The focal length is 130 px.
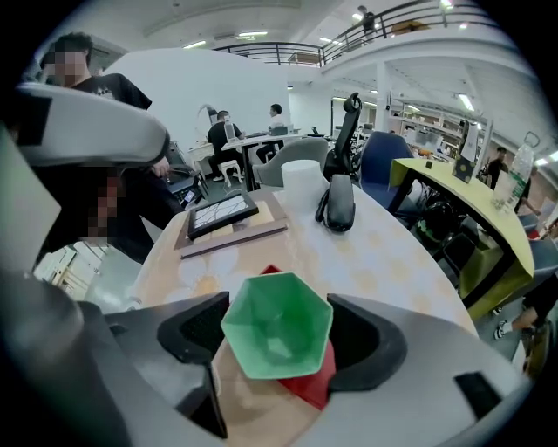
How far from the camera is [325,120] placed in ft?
13.103

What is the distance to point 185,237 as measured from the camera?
24.4 cm

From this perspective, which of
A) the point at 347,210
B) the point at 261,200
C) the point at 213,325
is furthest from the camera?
the point at 261,200

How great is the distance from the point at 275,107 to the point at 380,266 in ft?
7.859

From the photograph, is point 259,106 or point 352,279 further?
point 259,106

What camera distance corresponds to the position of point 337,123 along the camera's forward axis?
4100 millimetres

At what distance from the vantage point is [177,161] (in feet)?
5.823

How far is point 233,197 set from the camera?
1.048 ft

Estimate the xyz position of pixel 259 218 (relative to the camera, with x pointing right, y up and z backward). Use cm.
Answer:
(-3.9, 1.6, -25.7)

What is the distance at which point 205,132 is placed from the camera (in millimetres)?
1939

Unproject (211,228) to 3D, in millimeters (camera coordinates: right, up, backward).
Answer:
(-133, -3, -241)

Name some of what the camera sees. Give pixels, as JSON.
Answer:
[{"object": "red tray", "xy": [309, 385]}, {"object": "green six-sided cup", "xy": [276, 326]}]

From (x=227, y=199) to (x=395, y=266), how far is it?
0.378 m

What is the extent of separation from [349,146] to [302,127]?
14.056 feet

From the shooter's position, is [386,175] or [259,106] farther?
[259,106]

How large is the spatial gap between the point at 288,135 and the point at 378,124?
105.71 inches

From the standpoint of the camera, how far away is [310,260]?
208 mm

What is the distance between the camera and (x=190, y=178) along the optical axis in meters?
1.533
